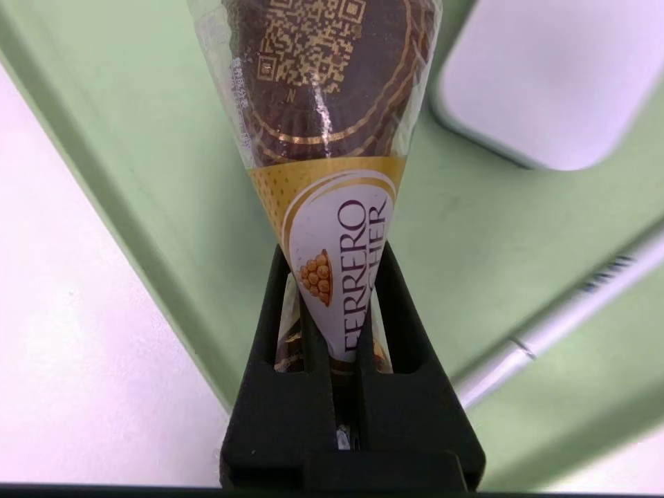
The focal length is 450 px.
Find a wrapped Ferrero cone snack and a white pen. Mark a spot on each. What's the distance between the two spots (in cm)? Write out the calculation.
Wrapped Ferrero cone snack: at (324, 139), depth ≈ 6.8 cm
White pen: at (602, 284), depth ≈ 16.4 cm
Gap across the image ≈ 11.4 cm
Depth gap = 16.4 - 6.8 = 9.6 cm
Total distance = √(gap across the image² + depth gap²) = √(11.4² + 9.6²) = 14.9 cm
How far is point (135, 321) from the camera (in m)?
0.182
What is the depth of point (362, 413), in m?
0.072
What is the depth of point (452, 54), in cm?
14.3
